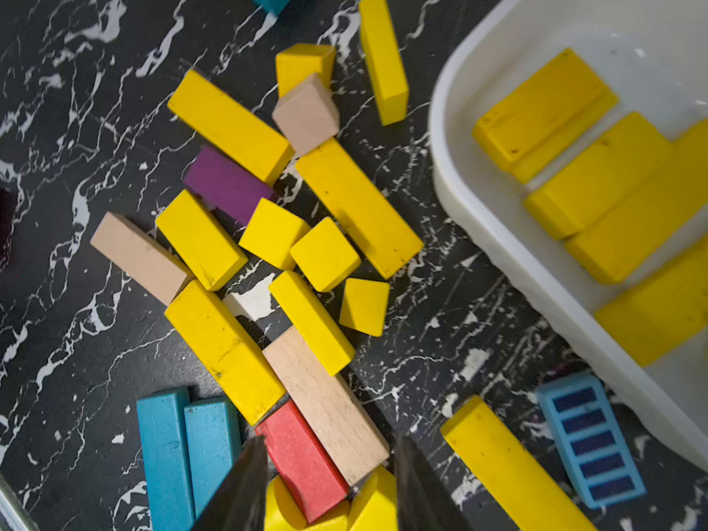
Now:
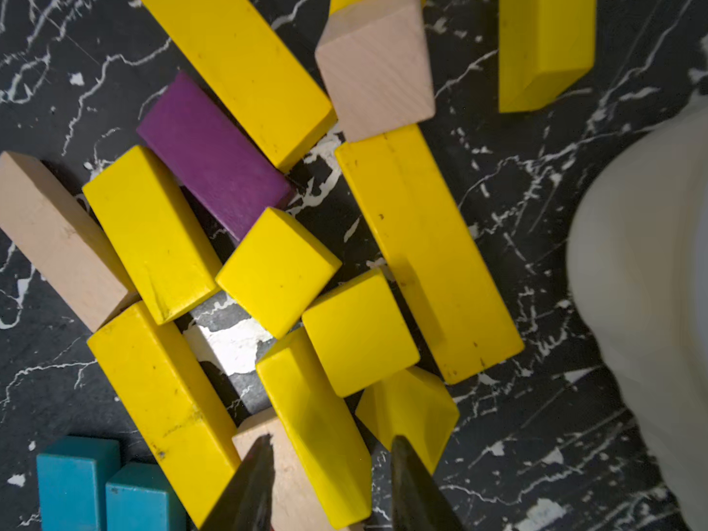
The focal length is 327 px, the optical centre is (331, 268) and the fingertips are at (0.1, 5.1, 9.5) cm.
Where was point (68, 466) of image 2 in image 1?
[157, 402]
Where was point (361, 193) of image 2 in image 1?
[312, 183]
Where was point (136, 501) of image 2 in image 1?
[206, 413]
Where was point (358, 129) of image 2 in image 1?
[304, 149]
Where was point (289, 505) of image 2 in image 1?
[305, 386]
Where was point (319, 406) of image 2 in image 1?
[308, 300]
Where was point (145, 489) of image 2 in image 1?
[211, 404]
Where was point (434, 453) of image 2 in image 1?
[382, 316]
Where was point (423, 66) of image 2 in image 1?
[324, 109]
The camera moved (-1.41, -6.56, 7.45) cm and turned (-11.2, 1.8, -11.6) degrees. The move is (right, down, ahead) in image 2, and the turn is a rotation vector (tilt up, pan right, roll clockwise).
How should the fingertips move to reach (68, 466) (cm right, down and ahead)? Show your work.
Same point in image 1: (157, 402)
Lens distortion: small
Without the rotation = (157, 402) rotated by (11.2, -1.8, 11.6) degrees = (136, 297)
Parallax in y = 297 − 466 = -169 px
Pixels from centre = 297 − 268 = 29 px
Depth = (focal length × move down − pixels from centre × move ahead) ÷ parallax = (327 × (-6.56) − 29 × 7.45) ÷ (-169) = (-2145.12 − 216.05) ÷ (-169) = -2361.17 ÷ (-169) = 14.0 cm
Right of the camera ≈ -11.3 cm
Down from the camera ≈ 7.9 cm
From the fingertips = (right, down, depth) − fingertips = (-11.3, 7.9, 14.0) − (0.1, 5.1, 9.5) = (-11.4, 2.8, 4.5) cm
Would the fingertips close on that exact spot? no
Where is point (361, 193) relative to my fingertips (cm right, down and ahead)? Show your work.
Same point in image 1: (312, 183)
Lens distortion: small
Without the rotation = (312, 183) rotated by (11.2, -1.8, 11.6) degrees = (326, 107)
Parallax in y = 107 − 193 = -86 px
Pixels from centre = 107 − 268 = -161 px
Depth = (focal length × move down − pixels from centre × move ahead) ÷ parallax = (327 × (-6.56) − (-161) × 7.45) ÷ (-86) = (-2145.12 − (-1199.45)) ÷ (-86) = -945.67 ÷ (-86) = 11.0 cm
Right of the camera = (x − centre x) × depth ÷ focal length = (361 − 331) × 11.0 ÷ 327 = 1.0 cm
Down from the camera = (y − centre y) × depth ÷ focal length = (193 − 268) × 11.0 ÷ 327 = -2.5 cm
From the fingertips = (right, down, depth) − fingertips = (1.0, -2.5, 11.0) − (0.1, 5.1, 9.5) = (0.9, -7.6, 1.5) cm
Would the fingertips close on that exact spot? no
